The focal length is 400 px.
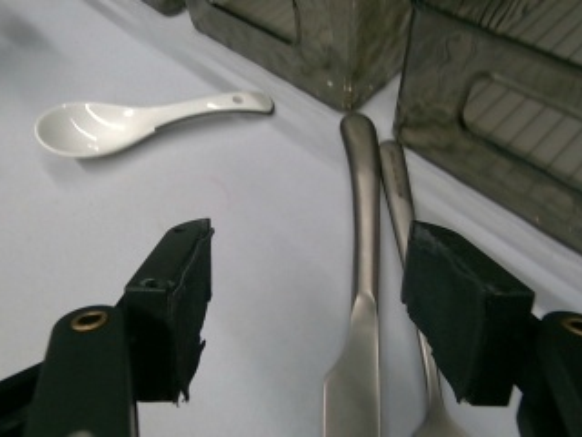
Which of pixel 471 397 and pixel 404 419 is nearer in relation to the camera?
pixel 471 397

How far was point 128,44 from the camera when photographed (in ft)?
0.939

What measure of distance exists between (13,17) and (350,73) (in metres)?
0.313

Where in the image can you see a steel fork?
(404, 219)

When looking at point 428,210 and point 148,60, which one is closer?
point 428,210

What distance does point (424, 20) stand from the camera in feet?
0.497

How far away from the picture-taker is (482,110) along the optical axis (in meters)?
0.218

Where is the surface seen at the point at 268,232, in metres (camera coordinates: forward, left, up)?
(0.193, 0.011, -0.007)

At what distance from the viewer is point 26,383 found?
6.1cm

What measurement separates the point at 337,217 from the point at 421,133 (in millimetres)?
57

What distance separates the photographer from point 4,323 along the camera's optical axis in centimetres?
18.1

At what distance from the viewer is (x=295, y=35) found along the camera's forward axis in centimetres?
20.8

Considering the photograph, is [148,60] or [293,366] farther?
[148,60]

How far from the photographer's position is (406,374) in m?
0.154

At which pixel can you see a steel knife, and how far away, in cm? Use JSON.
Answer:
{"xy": [359, 301], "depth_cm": 16.9}

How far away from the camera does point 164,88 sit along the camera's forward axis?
0.256 meters

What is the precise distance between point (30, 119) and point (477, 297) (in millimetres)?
291

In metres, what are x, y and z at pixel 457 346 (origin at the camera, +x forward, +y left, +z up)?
(0.078, -0.032, -0.025)
